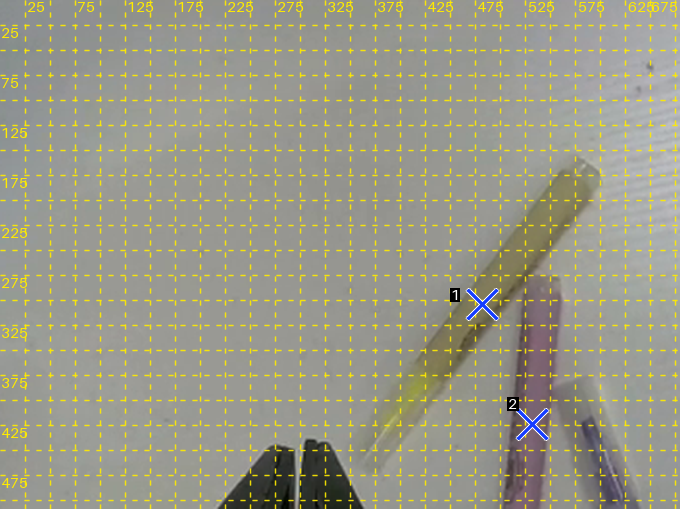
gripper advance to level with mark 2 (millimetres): 57
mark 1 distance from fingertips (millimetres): 116
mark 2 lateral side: right
